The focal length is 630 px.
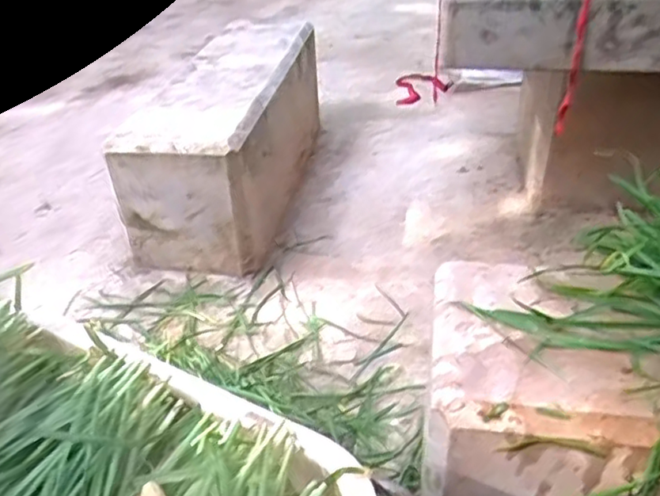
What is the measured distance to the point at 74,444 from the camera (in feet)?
1.515

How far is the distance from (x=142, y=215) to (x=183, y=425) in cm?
75.5

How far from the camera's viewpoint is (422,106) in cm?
189.3

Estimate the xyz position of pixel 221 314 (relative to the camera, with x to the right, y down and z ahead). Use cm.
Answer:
(-20.7, 12.5, 118.8)

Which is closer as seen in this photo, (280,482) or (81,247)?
(280,482)

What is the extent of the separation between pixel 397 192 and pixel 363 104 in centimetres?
53.8

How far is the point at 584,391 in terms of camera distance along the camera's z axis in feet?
1.999

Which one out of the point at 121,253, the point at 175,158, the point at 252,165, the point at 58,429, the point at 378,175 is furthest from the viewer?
the point at 378,175

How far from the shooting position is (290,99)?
1441 mm

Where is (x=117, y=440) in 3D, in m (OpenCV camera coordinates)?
(-0.158, 0.143, 0.465)

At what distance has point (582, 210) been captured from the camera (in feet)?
4.445

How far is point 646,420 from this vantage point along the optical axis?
0.577 m

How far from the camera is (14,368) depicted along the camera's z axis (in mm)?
544

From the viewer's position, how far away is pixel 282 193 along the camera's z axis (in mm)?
1422

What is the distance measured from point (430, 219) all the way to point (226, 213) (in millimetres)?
480

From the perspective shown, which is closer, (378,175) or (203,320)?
(203,320)

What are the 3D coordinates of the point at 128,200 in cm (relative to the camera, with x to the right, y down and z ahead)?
(-37.9, -9.0, 117.8)

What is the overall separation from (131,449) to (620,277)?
55.8 centimetres

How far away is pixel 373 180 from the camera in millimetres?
1583

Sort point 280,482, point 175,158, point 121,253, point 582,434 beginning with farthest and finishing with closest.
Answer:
point 121,253
point 175,158
point 582,434
point 280,482

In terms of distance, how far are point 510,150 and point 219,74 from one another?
0.751 metres

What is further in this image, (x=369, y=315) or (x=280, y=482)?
(x=369, y=315)

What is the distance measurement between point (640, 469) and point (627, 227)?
344 millimetres
